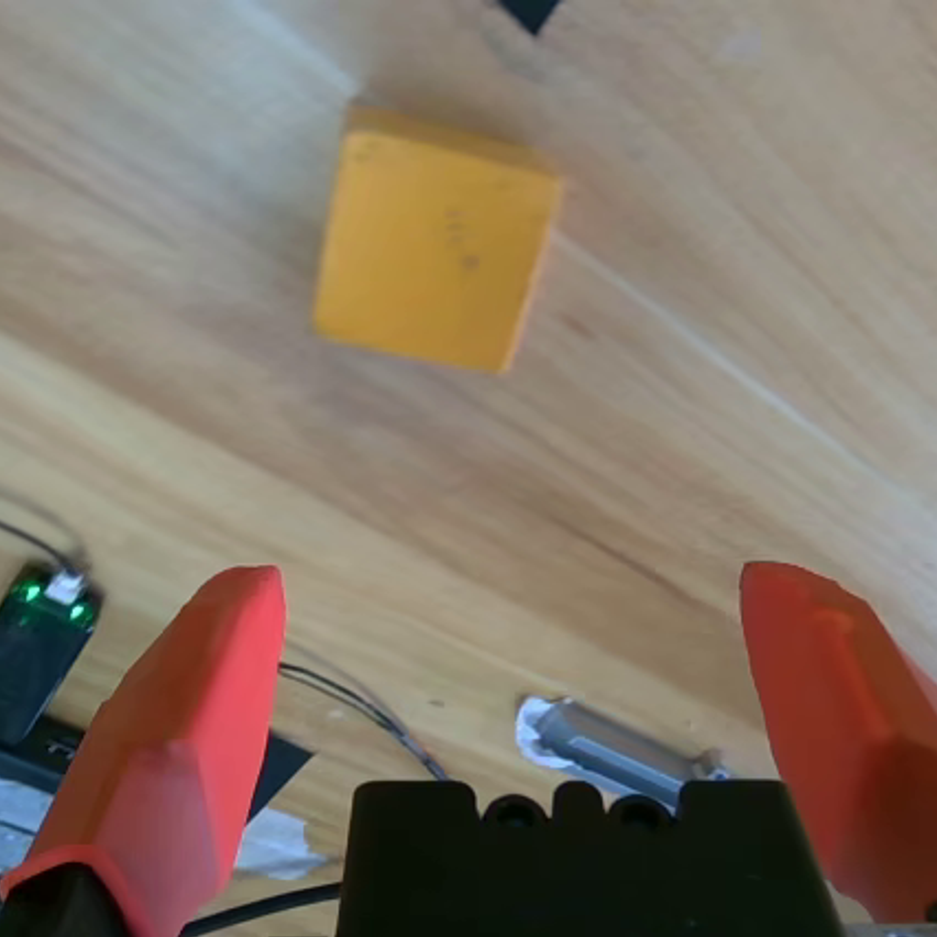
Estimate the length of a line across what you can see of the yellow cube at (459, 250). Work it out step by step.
Actual size ≈ 4.0 cm
Endpoints: (330, 218), (537, 270)
Size in the image = √((537 - 330)² + (270 - 218)²) = 213 px
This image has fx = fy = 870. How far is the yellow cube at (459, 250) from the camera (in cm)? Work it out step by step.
Depth = focal length · actual size / size in the image = 870 · 4.0 / 213 = 16.3 cm
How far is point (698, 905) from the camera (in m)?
0.071
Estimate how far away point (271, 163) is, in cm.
18.5
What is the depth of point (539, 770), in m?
0.298
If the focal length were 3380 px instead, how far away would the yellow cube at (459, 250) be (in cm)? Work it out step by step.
Depth = focal length · actual size / size in the image = 3380 · 4.0 / 213 = 63.5 cm
